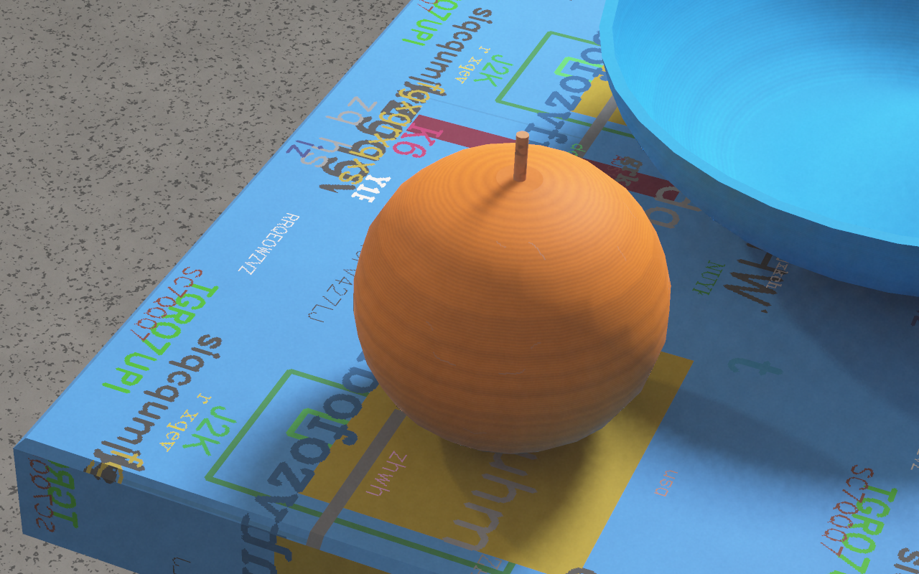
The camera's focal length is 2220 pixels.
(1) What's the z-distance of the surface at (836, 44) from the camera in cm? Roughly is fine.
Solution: 57 centimetres
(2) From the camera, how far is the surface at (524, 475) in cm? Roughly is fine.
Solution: 45 centimetres
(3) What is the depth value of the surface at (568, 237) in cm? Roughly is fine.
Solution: 42 centimetres
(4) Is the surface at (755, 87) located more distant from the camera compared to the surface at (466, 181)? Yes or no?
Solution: Yes
